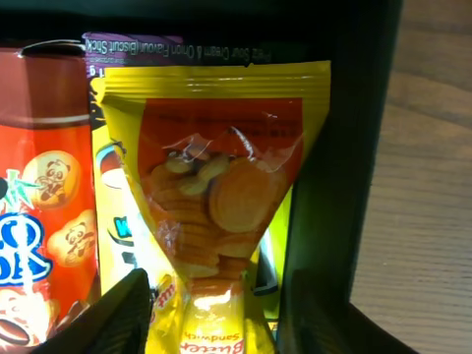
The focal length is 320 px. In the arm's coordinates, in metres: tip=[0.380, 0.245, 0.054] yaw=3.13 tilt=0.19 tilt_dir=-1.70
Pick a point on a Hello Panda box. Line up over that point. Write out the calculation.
Hello Panda box: at (2, 278)
Going straight down, the gripper lands at: (216, 292)
Gap right in the image: about -0.076 m
Gap up in the image: about -0.006 m, ignoring height (the point only appears above the landing spot because of the viewpoint)
Image right, in the arm's axes = (cos(yaw), sin(yaw)) = (cos(3.13), sin(3.13)) = (-1.000, 0.012)
Image up, in the arm's axes = (-sin(yaw), cos(yaw)) = (-0.012, -1.000)
Move = gap right * image right + gap up * image up = -0.076 * (-1.000, 0.012) + (-0.006) * (-0.012, -1.000) = (0.076, 0.005) m
Goal = tip + move = (0.380, 0.245) + (0.076, 0.005) = (0.456, 0.250) m
Length of the move = sqrt(0.076^2 + 0.005^2) = 0.076 m
Already lined up (within 0.02 m)? 0.076 >= 0.02, so no
